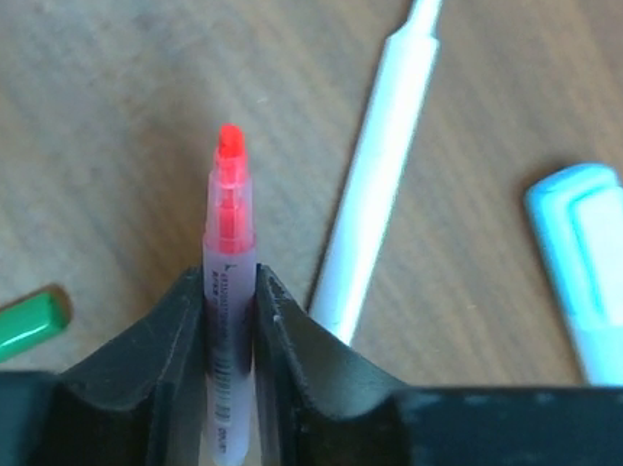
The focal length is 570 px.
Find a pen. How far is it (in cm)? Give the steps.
Pixel: (410, 52)
Edges: (356, 143), (405, 158)
Size in pixels = √((405 − 356)² + (158 − 143)²) = 51 px
True size ≈ 1.4 cm
Depth = focal length × true size / size in pixels = 570 × 1.4 / 51 = 15.6 cm
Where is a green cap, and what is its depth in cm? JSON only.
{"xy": [13, 330], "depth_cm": 14.8}
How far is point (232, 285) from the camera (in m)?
0.118
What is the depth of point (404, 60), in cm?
15.0
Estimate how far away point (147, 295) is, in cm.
15.8
